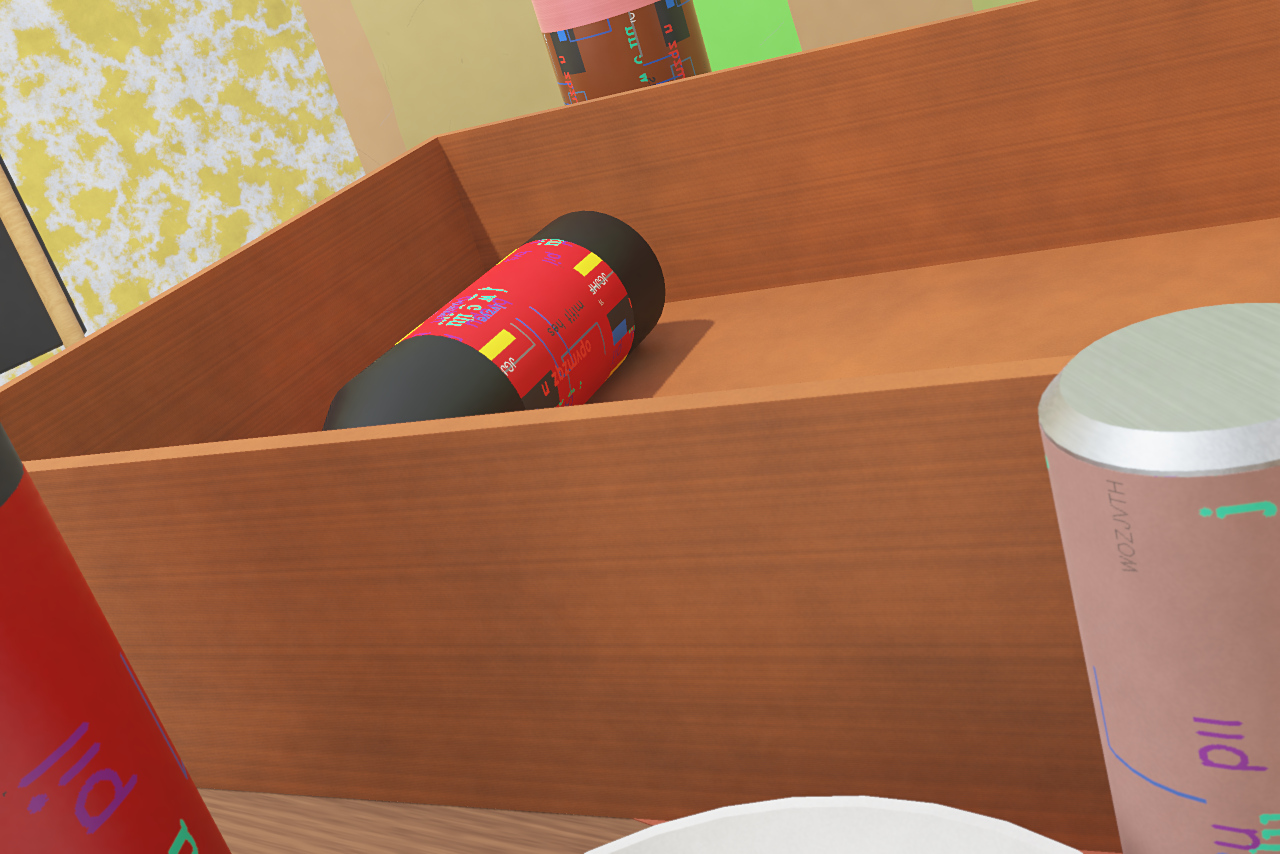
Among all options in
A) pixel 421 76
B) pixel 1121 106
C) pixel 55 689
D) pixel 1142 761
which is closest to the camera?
pixel 1142 761

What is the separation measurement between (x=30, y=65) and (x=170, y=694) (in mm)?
2416

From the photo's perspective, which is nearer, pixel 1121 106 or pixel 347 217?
pixel 1121 106

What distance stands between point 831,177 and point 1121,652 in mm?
484

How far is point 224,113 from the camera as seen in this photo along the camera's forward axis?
2744mm

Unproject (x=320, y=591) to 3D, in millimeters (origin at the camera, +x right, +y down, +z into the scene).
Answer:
(-88, 45, 364)

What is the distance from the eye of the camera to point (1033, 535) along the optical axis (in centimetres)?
26.8

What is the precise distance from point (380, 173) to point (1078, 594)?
0.550m

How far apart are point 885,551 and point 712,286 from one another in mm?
452

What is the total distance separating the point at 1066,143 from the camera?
615 mm

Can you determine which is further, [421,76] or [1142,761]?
[421,76]

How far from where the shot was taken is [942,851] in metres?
0.258

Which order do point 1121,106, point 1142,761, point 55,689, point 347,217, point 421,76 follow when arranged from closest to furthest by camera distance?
1. point 1142,761
2. point 55,689
3. point 1121,106
4. point 347,217
5. point 421,76

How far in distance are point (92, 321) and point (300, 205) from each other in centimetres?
51.4

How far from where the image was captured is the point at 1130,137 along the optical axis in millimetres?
602

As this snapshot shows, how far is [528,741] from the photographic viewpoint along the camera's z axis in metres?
0.360

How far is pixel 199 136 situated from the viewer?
2.714m

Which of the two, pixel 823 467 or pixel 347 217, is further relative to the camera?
pixel 347 217

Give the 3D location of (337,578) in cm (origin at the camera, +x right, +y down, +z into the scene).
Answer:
(-8.2, 4.1, 35.9)

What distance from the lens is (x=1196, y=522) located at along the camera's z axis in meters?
0.190

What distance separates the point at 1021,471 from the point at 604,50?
1.703 feet

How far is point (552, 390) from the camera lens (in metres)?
0.565

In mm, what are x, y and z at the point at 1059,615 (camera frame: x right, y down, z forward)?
(87, 39, 275)
